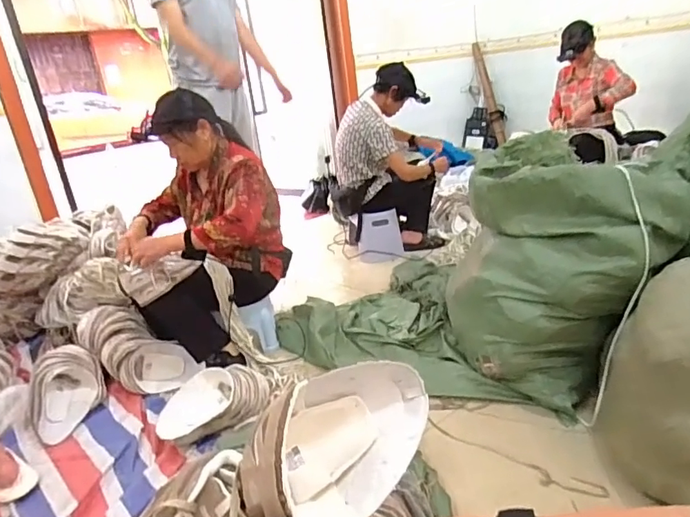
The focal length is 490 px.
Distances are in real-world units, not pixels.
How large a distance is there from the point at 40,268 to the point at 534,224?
5.964 feet

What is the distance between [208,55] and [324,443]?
2.104 metres

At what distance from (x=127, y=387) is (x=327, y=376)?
131.0cm

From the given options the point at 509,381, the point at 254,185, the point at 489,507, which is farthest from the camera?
the point at 254,185

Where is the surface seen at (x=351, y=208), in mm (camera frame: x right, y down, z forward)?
(32, -259, 2542)

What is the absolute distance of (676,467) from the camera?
3.061 ft

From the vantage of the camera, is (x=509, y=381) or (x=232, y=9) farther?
(x=232, y=9)

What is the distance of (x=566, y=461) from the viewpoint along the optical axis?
118.5 cm

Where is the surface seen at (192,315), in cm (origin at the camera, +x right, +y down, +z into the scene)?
(-50.0, 18.7, 160.9)

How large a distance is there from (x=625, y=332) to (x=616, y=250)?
188 mm

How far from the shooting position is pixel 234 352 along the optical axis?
5.443 feet

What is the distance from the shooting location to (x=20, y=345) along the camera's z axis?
211.9 cm

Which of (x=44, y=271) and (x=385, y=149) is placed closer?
(x=44, y=271)

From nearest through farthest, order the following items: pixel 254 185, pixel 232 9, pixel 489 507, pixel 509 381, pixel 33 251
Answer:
pixel 489 507, pixel 509 381, pixel 254 185, pixel 33 251, pixel 232 9

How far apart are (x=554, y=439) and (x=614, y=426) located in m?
0.210

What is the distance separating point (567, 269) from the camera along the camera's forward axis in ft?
3.915

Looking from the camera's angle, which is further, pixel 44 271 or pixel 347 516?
pixel 44 271

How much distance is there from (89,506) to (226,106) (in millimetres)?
1783

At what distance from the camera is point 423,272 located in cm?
212.8

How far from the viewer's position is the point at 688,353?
2.941 ft

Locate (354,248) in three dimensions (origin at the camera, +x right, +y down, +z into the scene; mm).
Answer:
(51, -54, 2673)

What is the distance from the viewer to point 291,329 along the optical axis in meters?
1.870

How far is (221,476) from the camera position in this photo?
0.560 metres
